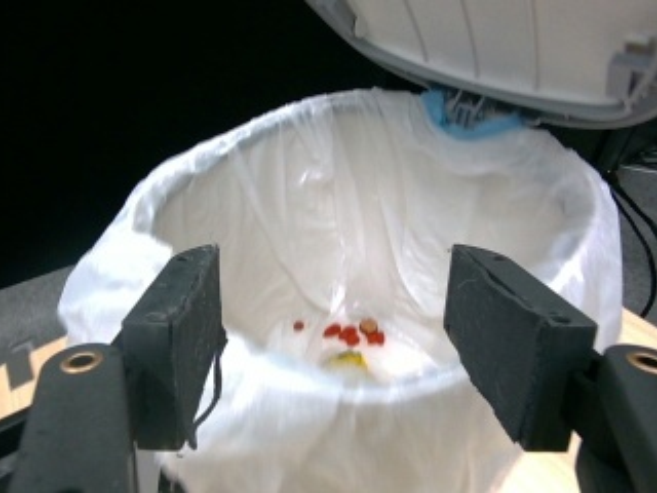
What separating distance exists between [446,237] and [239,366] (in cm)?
20.0

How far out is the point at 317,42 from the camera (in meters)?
1.273

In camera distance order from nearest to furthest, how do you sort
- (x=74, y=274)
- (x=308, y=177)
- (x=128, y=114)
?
(x=74, y=274), (x=308, y=177), (x=128, y=114)

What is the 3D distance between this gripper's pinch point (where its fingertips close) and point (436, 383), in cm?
5.4

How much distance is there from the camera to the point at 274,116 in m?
0.273

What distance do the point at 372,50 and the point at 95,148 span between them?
1.090 metres

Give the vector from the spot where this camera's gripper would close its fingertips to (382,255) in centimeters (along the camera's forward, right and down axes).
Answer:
(23.9, 4.1, 0.1)

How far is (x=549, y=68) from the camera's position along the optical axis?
0.210 meters

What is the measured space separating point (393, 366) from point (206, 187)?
20.8 centimetres

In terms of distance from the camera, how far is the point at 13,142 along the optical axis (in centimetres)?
103.7

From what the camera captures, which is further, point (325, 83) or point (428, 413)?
point (325, 83)

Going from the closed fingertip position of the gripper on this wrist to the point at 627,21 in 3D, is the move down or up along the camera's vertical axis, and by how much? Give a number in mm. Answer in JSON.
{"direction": "up", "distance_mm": 85}

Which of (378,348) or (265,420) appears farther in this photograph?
(378,348)

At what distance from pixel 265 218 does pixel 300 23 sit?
1.089 meters

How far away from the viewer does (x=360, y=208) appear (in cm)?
33.5

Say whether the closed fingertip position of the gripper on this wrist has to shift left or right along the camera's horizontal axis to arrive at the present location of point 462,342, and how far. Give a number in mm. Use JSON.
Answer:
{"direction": "right", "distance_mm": 28}

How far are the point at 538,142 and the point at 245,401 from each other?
19.5 cm

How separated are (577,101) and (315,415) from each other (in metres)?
0.188

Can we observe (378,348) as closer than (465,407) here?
No

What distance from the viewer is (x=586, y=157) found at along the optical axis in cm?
159.7

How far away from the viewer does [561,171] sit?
0.740 ft

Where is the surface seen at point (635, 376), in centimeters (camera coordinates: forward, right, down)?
(6.4, 4.2, 1.8)

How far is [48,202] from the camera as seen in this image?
1172 millimetres

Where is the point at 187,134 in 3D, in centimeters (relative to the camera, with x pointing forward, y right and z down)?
(124.6, -40.2, -32.0)

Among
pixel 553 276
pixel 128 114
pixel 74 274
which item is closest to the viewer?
pixel 553 276

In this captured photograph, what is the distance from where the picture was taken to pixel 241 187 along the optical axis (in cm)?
27.1

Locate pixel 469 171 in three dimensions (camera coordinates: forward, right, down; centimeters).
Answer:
(25.3, 7.7, -4.1)
